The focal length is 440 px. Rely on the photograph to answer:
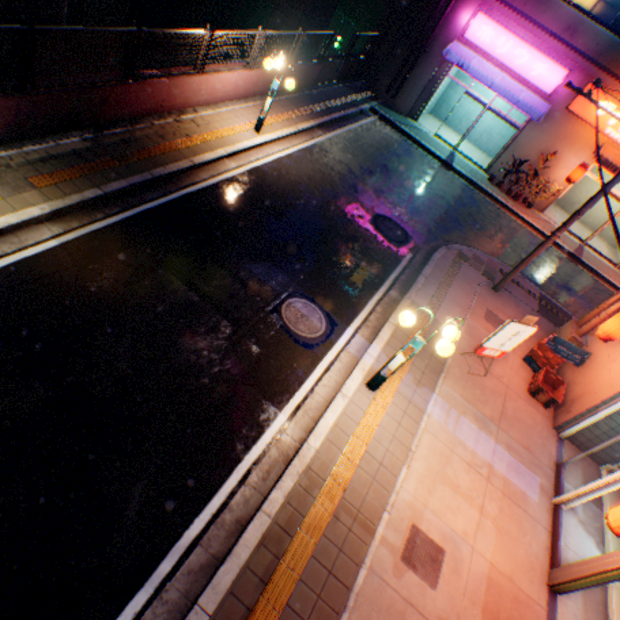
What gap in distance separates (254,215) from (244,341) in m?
4.09

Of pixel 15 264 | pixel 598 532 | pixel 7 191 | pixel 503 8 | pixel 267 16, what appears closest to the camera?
pixel 15 264

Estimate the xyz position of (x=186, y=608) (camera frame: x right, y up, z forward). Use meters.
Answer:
(-1.49, -3.58, 5.29)

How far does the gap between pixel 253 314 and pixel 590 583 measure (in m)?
7.24

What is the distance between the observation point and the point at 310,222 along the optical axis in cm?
1199

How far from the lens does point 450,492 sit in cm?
799

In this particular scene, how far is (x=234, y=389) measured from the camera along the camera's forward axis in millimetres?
7529

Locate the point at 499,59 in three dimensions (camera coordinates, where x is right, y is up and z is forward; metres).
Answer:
(8.16, 10.85, 18.73)

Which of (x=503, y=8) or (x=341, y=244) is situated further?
(x=503, y=8)

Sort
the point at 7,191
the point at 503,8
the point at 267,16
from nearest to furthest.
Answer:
the point at 7,191, the point at 503,8, the point at 267,16

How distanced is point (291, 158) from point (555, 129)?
42.2ft

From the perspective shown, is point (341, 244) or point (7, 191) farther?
point (341, 244)

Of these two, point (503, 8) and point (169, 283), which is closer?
point (169, 283)

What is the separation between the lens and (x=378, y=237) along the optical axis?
1316 cm

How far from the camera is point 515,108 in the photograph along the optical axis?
18.7m

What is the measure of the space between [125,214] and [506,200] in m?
17.4

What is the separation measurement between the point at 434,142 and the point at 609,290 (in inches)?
402

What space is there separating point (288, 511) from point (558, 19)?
20.7 m

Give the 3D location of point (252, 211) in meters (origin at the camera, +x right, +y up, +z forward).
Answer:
(-1.50, 2.55, 11.08)

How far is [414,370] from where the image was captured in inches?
380

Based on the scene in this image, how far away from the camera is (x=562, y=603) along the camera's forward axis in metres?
7.59

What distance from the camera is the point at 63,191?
27.3 feet

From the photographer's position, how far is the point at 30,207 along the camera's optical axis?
7712mm
